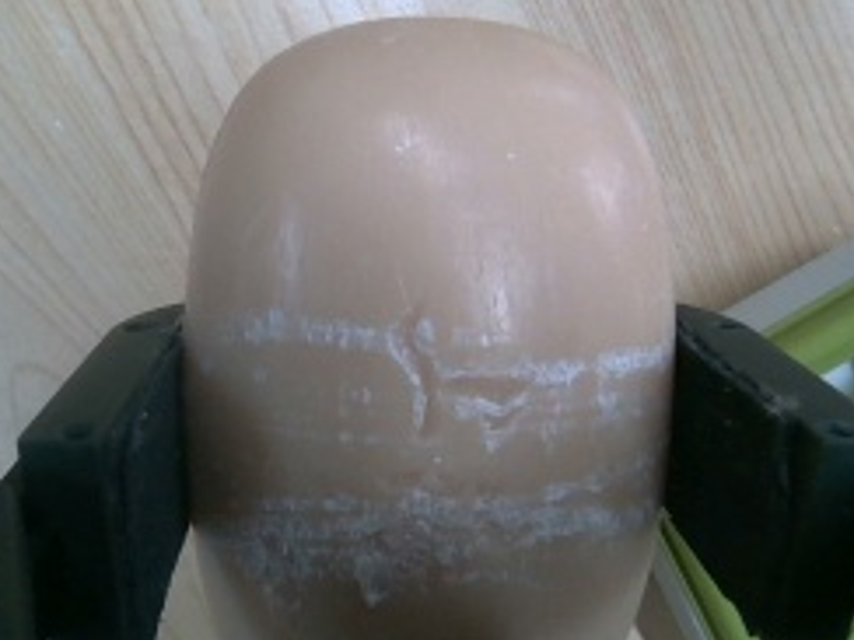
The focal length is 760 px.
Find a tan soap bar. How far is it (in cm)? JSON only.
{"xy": [428, 309], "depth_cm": 7.3}
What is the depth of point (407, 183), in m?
0.07
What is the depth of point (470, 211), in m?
0.07
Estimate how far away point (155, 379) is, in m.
0.08
